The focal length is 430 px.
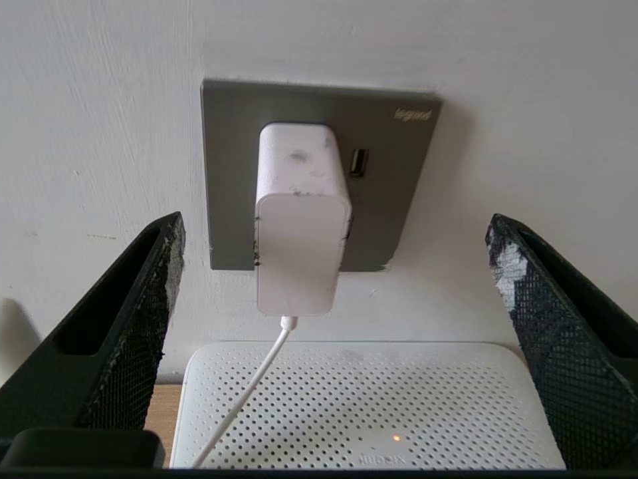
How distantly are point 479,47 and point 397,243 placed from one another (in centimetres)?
8.8

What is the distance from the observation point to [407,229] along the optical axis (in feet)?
0.686

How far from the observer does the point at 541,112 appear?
179 mm

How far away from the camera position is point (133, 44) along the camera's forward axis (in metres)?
0.147

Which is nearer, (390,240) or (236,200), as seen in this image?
(236,200)

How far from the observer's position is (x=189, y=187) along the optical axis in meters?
0.186

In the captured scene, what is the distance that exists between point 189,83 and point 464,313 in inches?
7.47

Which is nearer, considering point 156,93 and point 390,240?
point 156,93

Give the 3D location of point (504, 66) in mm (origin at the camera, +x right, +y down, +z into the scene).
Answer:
(69, -65, 165)

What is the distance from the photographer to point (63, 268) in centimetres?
20.9

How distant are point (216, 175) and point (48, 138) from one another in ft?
0.222

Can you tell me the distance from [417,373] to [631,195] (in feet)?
0.462

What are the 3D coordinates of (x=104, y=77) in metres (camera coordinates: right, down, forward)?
(-0.078, -0.059, 0.155)

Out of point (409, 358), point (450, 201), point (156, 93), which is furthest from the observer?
point (409, 358)

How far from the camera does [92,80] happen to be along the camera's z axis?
0.155 metres

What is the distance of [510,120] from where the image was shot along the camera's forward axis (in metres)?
0.179

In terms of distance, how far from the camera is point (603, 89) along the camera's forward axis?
177 millimetres

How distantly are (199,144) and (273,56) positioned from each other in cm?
4.7

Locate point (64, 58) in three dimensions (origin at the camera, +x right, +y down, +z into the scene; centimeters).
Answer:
(-9.0, -6.4, 14.9)

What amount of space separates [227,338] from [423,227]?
0.416 ft

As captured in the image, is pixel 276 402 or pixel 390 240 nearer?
pixel 390 240

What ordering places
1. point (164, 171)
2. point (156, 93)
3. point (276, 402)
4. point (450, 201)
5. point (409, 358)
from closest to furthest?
1. point (156, 93)
2. point (164, 171)
3. point (450, 201)
4. point (276, 402)
5. point (409, 358)

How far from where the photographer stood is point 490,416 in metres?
0.236
